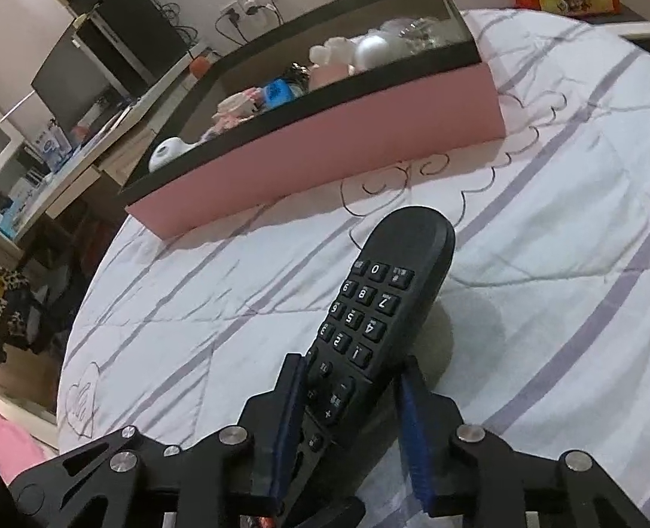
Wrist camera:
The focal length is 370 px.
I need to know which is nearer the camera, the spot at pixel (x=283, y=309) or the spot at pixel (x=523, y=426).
The spot at pixel (x=523, y=426) is closer to the camera.
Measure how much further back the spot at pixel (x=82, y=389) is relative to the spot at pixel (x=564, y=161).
Close to 4.0 inches.
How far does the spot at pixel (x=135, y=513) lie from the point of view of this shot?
It's about 2.1 inches away.
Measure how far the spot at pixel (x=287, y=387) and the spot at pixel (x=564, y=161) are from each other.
About 6.1 inches.
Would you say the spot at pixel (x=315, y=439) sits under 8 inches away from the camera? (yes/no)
yes
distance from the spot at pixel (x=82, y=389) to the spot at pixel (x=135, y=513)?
I'd say 10.0 inches.
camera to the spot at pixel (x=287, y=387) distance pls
I'd estimate 3.9 inches.
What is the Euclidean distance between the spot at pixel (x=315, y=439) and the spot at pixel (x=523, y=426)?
Estimated: 2.6 inches.
